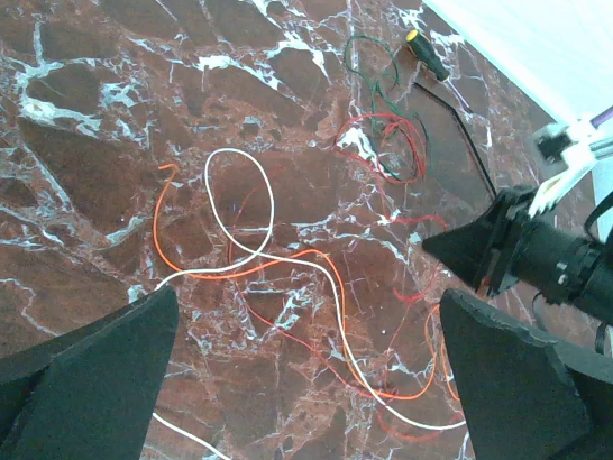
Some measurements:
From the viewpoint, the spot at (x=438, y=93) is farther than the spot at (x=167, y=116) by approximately 24.8 cm.
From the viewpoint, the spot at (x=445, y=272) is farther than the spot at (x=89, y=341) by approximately 43.4 cm.
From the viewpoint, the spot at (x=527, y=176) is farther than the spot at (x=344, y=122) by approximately 22.8 cm.
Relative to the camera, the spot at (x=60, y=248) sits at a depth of 29.1 cm.
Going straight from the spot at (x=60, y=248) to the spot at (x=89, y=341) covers 22.9 cm.
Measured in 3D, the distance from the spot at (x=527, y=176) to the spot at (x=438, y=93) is 22.8 cm.
